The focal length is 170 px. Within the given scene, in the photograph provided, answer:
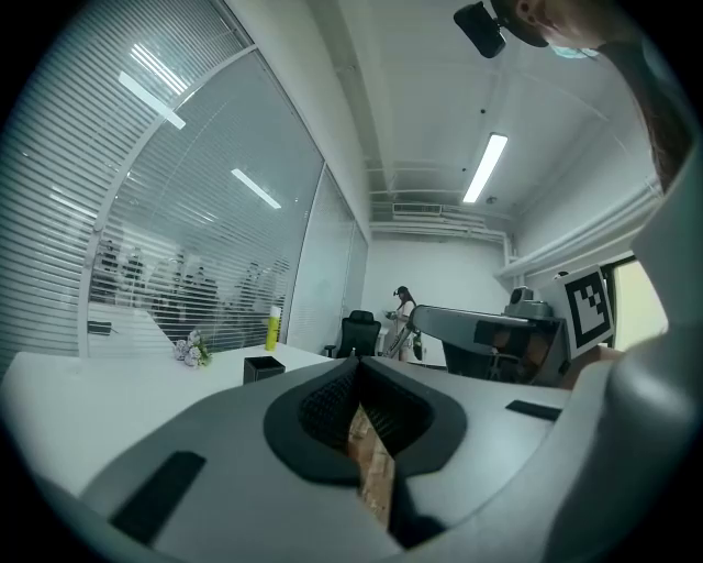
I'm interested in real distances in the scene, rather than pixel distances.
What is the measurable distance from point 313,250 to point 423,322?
1.304 meters

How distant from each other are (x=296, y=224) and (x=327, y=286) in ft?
2.491

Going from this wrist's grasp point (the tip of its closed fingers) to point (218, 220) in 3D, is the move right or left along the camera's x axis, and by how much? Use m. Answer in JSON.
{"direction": "left", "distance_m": 0.583}

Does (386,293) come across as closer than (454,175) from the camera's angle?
No

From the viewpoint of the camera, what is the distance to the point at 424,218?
2823mm

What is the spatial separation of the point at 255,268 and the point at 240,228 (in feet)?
0.746

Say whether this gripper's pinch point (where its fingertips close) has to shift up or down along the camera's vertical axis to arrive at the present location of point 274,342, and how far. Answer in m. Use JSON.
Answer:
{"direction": "down", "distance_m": 0.288}

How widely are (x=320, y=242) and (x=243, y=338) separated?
98.8 centimetres

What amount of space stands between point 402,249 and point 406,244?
142mm

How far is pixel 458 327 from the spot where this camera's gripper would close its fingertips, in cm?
8.8

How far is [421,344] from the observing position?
2526 mm

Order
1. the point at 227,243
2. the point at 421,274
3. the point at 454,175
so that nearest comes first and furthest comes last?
1. the point at 227,243
2. the point at 454,175
3. the point at 421,274

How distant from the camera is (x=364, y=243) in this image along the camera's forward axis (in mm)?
3032

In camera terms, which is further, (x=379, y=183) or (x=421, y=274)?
(x=421, y=274)

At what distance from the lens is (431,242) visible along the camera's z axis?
3.297m

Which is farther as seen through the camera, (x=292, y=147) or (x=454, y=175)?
(x=454, y=175)

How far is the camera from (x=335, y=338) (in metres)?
2.007

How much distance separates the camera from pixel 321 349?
1628 mm

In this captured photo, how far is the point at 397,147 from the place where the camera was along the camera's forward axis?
6.669 feet

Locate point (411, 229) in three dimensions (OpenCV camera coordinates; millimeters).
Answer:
(1135, -976, 3040)

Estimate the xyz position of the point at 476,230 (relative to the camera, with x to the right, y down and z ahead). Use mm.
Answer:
(2312, -923, 2624)

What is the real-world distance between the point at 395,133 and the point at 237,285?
2.576 metres

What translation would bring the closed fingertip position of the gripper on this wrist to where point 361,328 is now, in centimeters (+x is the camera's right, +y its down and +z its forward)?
(10.8, 56.2, 193.0)

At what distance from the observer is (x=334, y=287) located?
6.069 feet

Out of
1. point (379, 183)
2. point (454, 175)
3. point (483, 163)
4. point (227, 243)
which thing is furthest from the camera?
point (379, 183)

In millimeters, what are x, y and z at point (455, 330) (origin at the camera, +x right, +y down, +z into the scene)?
(91, 45, 130)

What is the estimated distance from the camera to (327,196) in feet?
4.908
